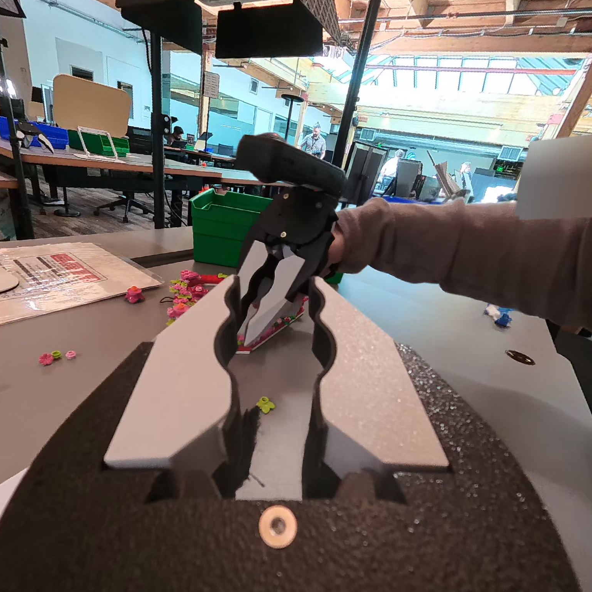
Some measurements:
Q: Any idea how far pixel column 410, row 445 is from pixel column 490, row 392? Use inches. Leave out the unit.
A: 13.7
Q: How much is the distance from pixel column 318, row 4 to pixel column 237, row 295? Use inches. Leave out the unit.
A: 19.9
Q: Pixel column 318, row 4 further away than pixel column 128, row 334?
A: yes
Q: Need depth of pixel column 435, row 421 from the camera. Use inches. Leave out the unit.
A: 2.8
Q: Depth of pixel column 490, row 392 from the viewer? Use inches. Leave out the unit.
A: 13.9
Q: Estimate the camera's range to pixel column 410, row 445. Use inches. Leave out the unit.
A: 2.6
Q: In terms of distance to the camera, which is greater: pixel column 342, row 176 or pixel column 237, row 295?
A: pixel column 342, row 176
